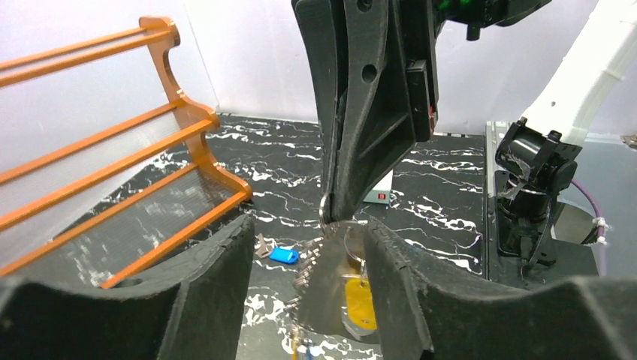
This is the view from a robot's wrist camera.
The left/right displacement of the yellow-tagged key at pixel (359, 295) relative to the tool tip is 0.03 meters right.
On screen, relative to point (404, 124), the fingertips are lower.
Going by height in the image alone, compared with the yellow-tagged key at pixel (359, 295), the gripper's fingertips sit higher.
